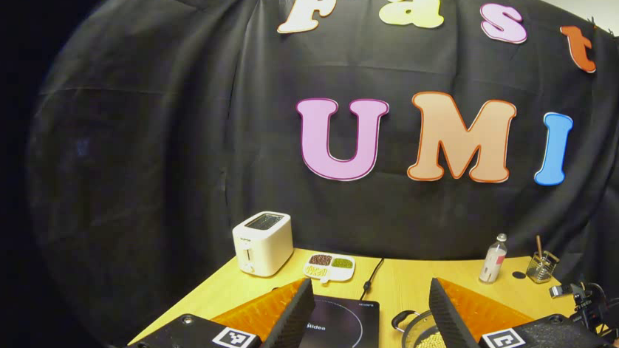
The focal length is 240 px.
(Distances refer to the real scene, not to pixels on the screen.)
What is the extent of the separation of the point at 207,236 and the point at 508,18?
5.041ft

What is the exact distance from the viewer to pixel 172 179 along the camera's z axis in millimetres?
771

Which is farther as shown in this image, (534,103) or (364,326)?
(534,103)

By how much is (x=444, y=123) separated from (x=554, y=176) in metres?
0.488

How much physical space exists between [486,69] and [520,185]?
46.8 centimetres

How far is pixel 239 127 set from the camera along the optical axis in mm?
879

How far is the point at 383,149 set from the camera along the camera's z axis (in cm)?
69.9

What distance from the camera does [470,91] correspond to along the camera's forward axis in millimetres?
571

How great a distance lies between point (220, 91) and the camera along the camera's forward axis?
0.850 meters

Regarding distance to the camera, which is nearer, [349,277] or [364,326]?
[364,326]

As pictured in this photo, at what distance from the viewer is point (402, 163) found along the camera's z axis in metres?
0.687

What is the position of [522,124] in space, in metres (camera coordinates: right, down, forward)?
(0.668, -0.196, 0.514)

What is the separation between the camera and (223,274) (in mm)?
636

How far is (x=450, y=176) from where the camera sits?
0.634 m

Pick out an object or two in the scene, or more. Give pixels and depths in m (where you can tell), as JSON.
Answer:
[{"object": "small bottle", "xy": [493, 260], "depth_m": 0.478}, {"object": "pot", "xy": [422, 347]}, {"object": "white toaster", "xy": [262, 243], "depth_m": 0.613}, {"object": "wooden table", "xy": [402, 284], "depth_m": 0.585}, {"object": "glass holder", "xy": [542, 267]}]

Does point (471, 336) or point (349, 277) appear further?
point (349, 277)

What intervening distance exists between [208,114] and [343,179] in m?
0.587

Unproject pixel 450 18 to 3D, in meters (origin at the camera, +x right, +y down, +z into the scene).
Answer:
(0.425, -0.628, 0.535)
